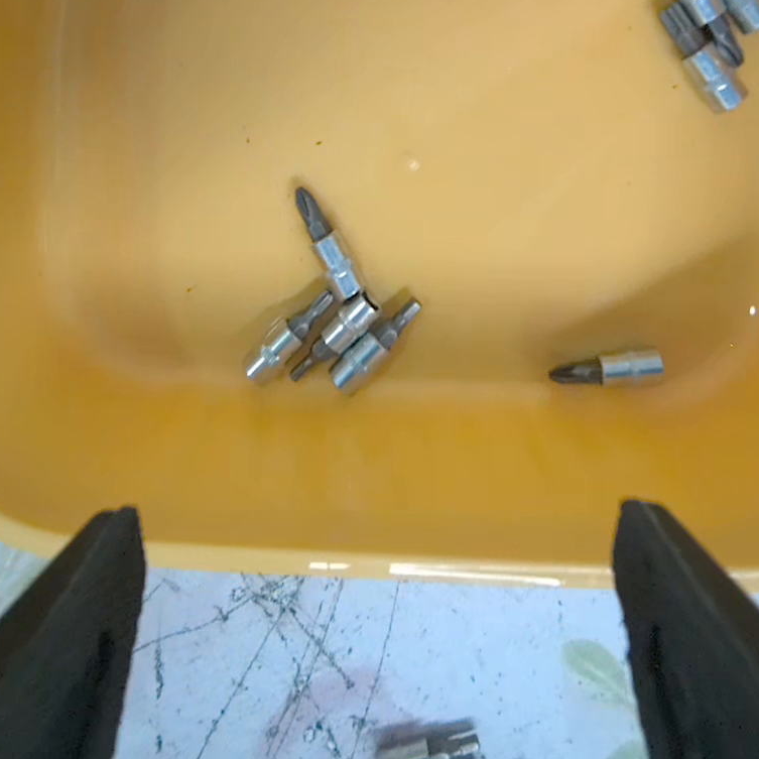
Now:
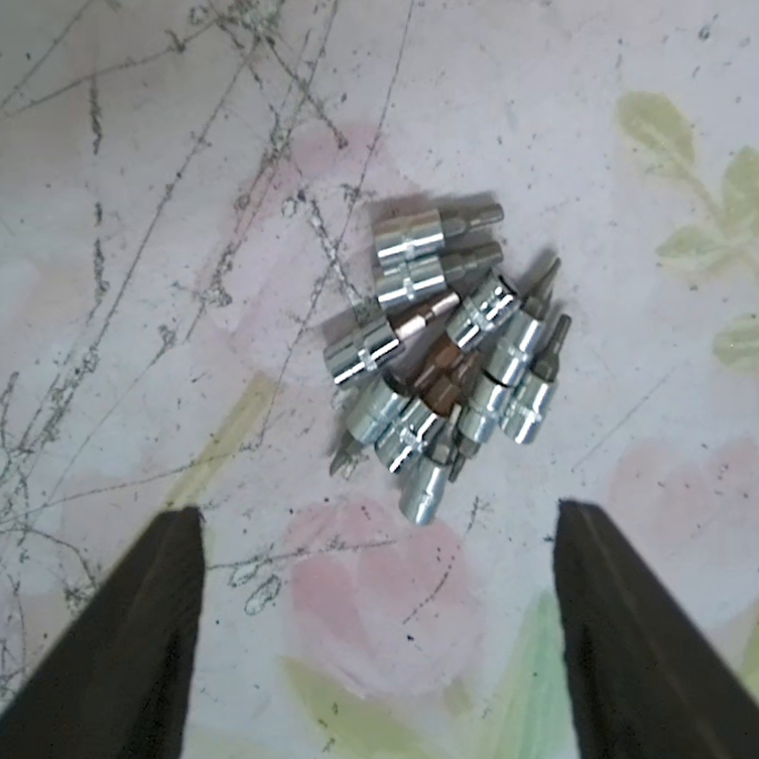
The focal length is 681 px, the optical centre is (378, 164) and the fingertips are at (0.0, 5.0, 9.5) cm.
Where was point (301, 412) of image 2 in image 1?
out of view
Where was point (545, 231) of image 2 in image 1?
[515, 748]
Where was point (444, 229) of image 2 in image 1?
out of view
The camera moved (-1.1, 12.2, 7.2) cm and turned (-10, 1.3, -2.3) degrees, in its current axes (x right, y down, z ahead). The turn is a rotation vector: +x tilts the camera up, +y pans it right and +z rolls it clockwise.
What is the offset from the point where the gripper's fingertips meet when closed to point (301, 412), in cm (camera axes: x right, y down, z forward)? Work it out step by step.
In image 1: out of view, so can't triangulate
Estimated depth ≈ 19.1 cm
Right of the camera ≈ -2.2 cm
Down from the camera ≈ 6.5 cm
Offset = (right, down, depth) − fingertips = (-2.2, 6.5, 19.1) − (0.0, 5.0, 9.5) = (-2.2, 1.5, 9.6) cm
Between the fingers? no
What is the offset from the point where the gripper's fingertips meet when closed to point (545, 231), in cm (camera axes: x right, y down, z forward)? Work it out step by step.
In image 1: (515, 748)
Lens distortion: small, but non-square pixels can throw off triangulation
Estimated depth ≈ 17.8 cm
Right of the camera ≈ 4.4 cm
Down from the camera ≈ 1.6 cm
Offset = (right, down, depth) − fingertips = (4.4, 1.6, 17.8) − (0.0, 5.0, 9.5) = (4.4, -3.4, 8.3) cm
Between the fingers? no
